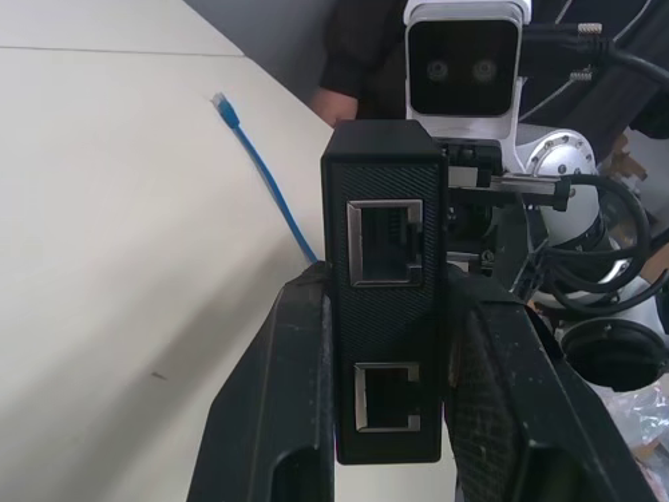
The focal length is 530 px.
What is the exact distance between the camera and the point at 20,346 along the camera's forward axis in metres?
0.204

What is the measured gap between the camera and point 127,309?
251 millimetres

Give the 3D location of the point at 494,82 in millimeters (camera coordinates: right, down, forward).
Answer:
(58, -61, 189)

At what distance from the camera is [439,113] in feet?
0.662

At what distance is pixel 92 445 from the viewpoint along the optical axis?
0.195m

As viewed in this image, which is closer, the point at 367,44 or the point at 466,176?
the point at 466,176

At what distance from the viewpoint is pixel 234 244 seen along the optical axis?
1.142 feet

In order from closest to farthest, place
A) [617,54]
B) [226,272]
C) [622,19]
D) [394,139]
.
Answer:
[394,139] → [617,54] → [226,272] → [622,19]

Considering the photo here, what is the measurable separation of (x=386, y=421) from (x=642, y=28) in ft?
2.859

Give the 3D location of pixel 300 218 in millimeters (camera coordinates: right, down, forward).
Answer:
(-28, -27, 436)

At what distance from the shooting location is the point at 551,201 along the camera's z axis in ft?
0.616

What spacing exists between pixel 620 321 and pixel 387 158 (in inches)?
11.81

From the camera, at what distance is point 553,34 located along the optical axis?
184 millimetres

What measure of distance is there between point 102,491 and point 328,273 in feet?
0.491

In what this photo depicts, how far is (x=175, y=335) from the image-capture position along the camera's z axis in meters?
0.259

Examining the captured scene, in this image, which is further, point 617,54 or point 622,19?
point 622,19

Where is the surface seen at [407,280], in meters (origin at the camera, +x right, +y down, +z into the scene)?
(0.012, 0.005, 0.085)

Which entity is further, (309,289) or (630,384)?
(630,384)

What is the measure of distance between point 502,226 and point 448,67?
0.203 ft

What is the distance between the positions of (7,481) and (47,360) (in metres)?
0.049

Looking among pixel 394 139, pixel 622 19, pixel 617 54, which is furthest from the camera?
pixel 622 19

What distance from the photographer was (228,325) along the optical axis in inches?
11.33
